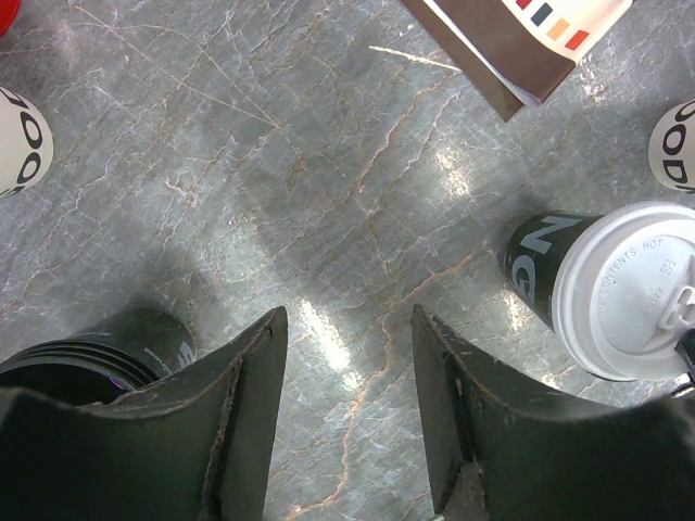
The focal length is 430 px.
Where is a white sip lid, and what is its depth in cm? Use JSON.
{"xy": [623, 293], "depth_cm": 19.3}
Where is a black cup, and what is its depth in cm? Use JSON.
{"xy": [539, 244], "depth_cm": 24.0}
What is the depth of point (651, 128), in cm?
29.2
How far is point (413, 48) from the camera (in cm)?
26.4
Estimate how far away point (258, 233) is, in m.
0.277
